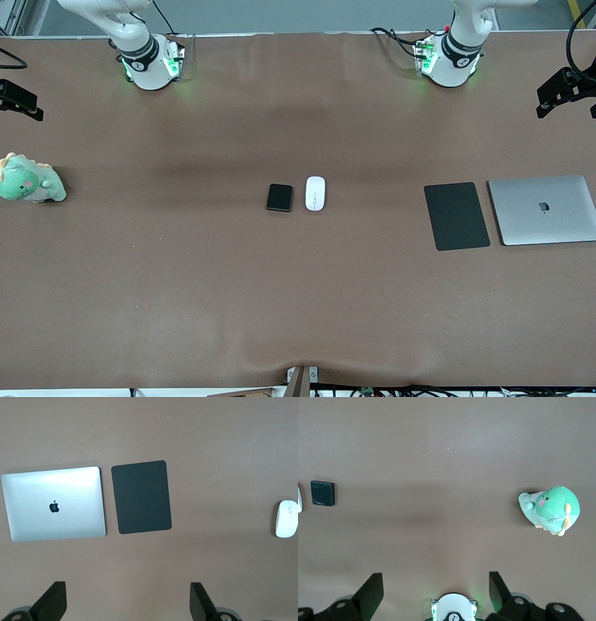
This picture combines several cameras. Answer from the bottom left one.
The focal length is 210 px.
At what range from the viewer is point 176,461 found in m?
0.63

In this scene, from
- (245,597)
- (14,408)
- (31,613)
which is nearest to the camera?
(31,613)

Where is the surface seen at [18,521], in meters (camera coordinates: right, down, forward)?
(-0.409, 0.040, 0.644)

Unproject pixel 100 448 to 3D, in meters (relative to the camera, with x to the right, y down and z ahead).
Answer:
(-0.142, -0.180, 0.622)

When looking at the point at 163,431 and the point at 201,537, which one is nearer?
the point at 163,431

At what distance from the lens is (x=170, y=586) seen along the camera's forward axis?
2.232 ft

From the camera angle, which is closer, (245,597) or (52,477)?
(52,477)

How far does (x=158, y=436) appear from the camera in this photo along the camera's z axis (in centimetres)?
62.0

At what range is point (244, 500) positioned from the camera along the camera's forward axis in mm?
647

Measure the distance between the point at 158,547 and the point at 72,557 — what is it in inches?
10.92

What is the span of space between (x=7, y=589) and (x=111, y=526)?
41.8 cm

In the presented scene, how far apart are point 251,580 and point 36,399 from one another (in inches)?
33.71

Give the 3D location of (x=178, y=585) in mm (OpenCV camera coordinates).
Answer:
(96, 247, 680)

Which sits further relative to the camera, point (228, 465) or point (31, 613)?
point (228, 465)

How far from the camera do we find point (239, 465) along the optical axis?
0.63m

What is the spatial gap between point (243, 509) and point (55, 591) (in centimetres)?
62.5

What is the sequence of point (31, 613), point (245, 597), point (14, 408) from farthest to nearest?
point (245, 597)
point (14, 408)
point (31, 613)

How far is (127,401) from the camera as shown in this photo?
607 mm

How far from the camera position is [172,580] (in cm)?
67.8

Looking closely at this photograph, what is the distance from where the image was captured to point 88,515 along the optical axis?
25.23 inches

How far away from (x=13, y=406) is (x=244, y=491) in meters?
0.73

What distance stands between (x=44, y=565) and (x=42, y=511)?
178 millimetres

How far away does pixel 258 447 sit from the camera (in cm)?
62.7
